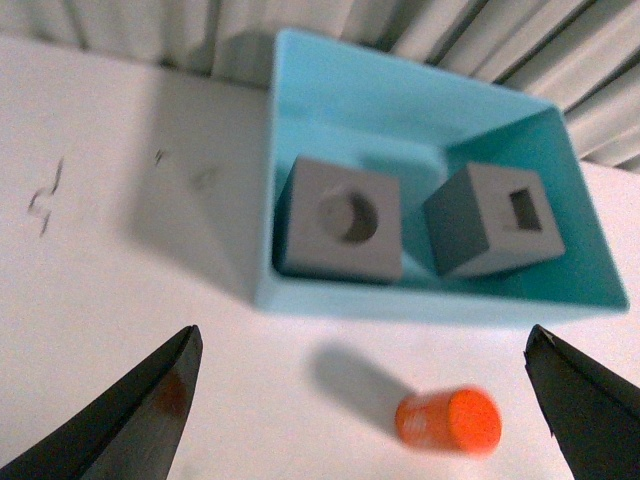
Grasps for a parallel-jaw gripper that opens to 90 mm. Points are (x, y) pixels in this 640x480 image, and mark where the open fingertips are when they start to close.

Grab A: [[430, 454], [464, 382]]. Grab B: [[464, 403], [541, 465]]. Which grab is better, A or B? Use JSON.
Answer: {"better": "A", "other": "finger_hits_object"}

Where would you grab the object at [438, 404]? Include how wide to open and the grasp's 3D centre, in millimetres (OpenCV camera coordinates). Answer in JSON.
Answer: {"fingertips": [[445, 373], [460, 472]], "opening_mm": 67, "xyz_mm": [97, 128, 291]}

